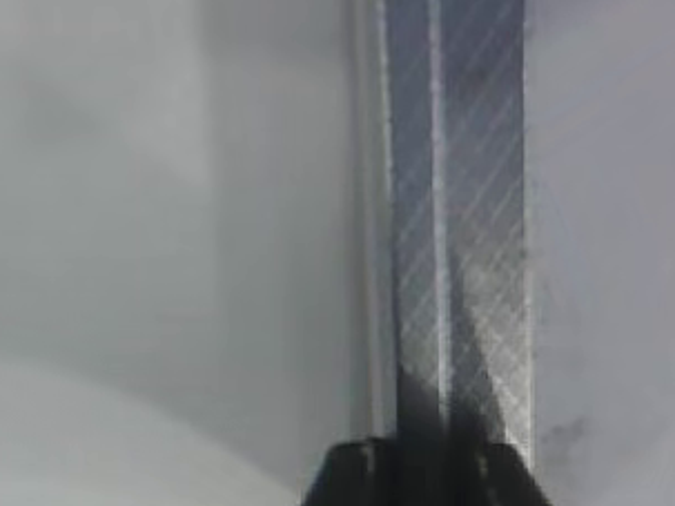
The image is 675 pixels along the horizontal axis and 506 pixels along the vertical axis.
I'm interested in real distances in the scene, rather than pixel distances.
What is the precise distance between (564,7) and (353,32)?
25mm

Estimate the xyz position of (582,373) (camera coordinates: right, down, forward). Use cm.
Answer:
(3.1, 1.5, 13.8)

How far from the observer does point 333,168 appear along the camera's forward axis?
13.0 cm

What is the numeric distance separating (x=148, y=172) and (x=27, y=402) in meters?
0.030

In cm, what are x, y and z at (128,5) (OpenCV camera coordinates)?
(-2.2, -2.6, 11.8)

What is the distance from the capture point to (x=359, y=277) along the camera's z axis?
0.441 feet

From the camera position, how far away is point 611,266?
13.6cm

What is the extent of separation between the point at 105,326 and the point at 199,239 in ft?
0.048

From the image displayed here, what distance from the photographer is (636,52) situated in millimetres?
130

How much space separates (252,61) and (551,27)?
35mm

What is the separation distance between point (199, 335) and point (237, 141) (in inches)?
0.91

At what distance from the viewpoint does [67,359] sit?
5.03 inches

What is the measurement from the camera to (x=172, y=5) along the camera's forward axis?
0.119 metres

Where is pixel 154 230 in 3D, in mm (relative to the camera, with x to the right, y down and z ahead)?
(-21, -3, 126)

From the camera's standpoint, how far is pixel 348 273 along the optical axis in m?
0.134

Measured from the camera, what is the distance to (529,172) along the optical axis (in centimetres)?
13.1

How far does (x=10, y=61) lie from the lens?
0.387 feet

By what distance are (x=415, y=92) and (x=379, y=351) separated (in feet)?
0.107
